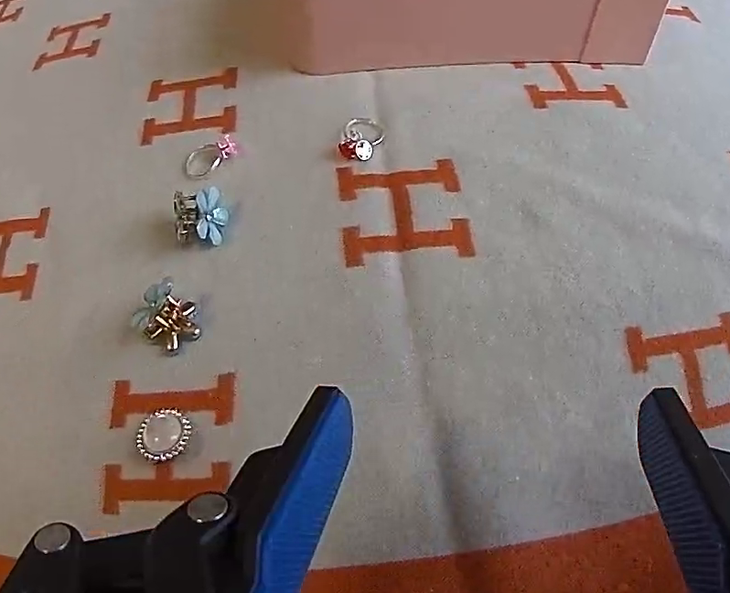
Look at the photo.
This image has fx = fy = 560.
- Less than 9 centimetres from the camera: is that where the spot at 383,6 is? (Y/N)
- N.
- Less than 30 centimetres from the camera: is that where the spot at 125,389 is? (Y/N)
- Y.
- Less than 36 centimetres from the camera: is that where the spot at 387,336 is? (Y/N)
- Y.
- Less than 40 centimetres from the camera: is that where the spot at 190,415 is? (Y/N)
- Y.
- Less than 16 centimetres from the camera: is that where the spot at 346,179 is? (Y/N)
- N.
